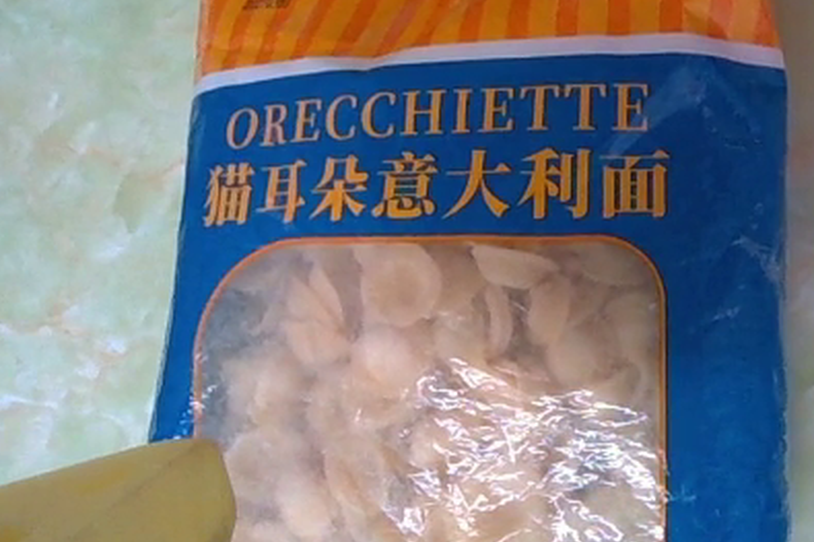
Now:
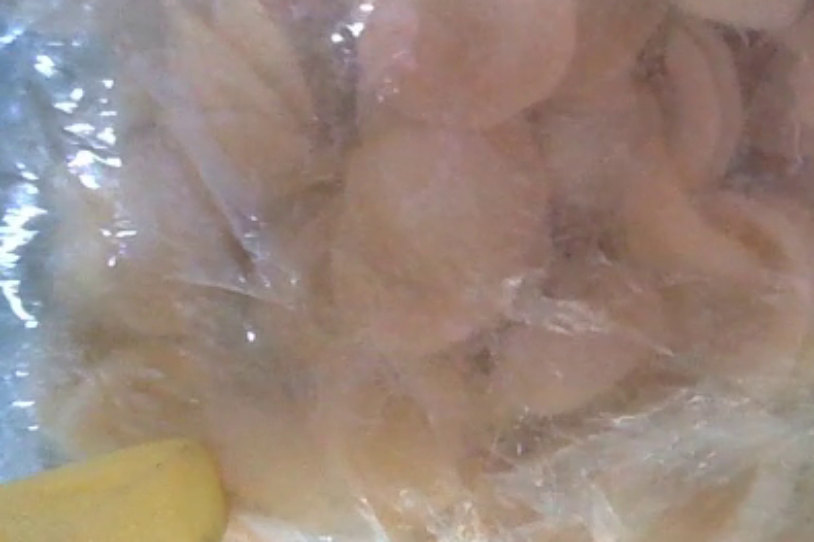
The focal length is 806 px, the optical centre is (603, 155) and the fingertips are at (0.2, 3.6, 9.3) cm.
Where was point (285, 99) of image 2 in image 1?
[334, 319]
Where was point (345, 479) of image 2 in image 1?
[336, 497]
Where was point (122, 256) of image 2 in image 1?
[263, 386]
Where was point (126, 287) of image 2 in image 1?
[262, 401]
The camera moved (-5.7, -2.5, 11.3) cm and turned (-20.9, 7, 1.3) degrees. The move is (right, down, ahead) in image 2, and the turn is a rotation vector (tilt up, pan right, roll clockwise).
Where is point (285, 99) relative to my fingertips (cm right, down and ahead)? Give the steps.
Same point in image 1: (334, 319)
Lens distortion: small
With the camera's turn undone = (334, 319) rotated by (20.9, -7, -1.3) degrees = (222, 30)
Disparity in y = 30 − 99 = -69 px
Pixels from centre = 30 − 155 = -125 px
Depth = (focal length × move down − pixels from centre × move ahead) / disparity = (806 × (-2.5) − (-125) × 11.3) / (-69) = (-2015 − (-1412.5)) / (-69) = -602.5 / (-69) = 8.7 cm
Right of the camera = (x − centre x) × depth / focal length = (285 − 603) × 8.7 / 806 = -3.4 cm
Down from the camera = (y − centre y) × depth / focal length = (99 − 155) × 8.7 / 806 = -0.6 cm
From the fingertips = (right, down, depth) − fingertips = (-3.4, -0.6, 8.7) − (0.2, 3.6, 9.3) = (-3.6, -4.2, -0.6) cm
Between the fingers? no
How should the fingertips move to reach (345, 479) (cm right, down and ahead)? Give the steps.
Same point in image 1: (336, 497)
Lens distortion: small
With the camera's turn undone = (336, 497) rotated by (20.9, -7, -1.3) degrees = (253, 199)
Disparity in y = 199 − 479 = -280 px
Pixels from centre = 199 − 155 = 44 px
Depth = (focal length × move down − pixels from centre × move ahead) / disparity = (806 × (-2.5) − 44 × 11.3) / (-280) = (-2015 − 497.2) / (-280) = -2512.2 / (-280) = 9.0 cm
Right of the camera = (x − centre x) × depth / focal length = (345 − 603) × 9.0 / 806 = -2.9 cm
Down from the camera = (y − centre y) × depth / focal length = (479 − 155) × 9.0 / 806 = 3.6 cm
From the fingertips = (right, down, depth) − fingertips = (-2.9, 3.6, 9.0) − (0.2, 3.6, 9.3) = (-3.1, 0.0, -0.3) cm
Between the fingers? maybe
